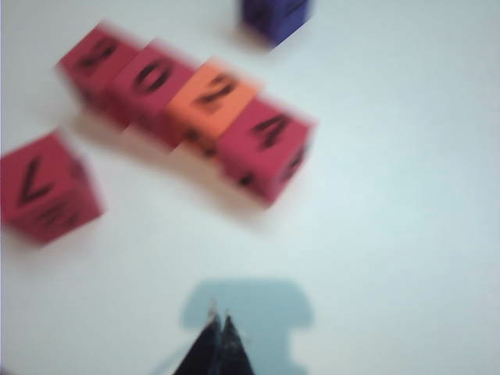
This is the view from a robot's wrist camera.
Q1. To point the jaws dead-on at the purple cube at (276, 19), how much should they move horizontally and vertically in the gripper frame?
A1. It's 2.3 cm right and 4.3 cm up.

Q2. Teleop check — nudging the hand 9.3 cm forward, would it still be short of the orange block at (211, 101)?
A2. yes

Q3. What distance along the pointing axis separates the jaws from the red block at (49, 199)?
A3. Looks like 13.1 cm.

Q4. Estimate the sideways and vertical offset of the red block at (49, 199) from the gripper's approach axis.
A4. Shift 12.9 cm left and 4.9 cm down.

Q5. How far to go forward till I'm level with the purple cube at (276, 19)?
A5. 28.6 cm.

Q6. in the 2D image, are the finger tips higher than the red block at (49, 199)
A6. No.

